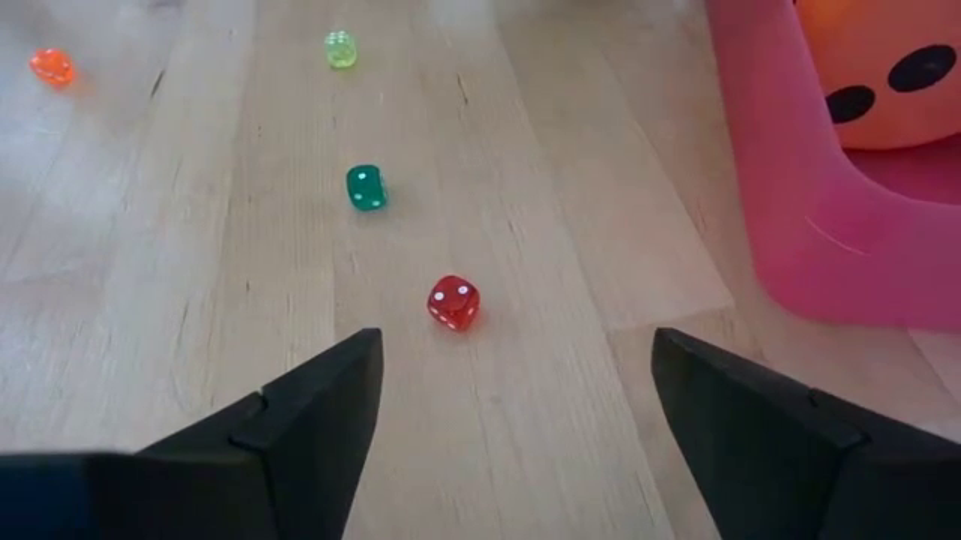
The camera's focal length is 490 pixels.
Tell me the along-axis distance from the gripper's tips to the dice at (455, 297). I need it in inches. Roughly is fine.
2 inches from the fingertips.
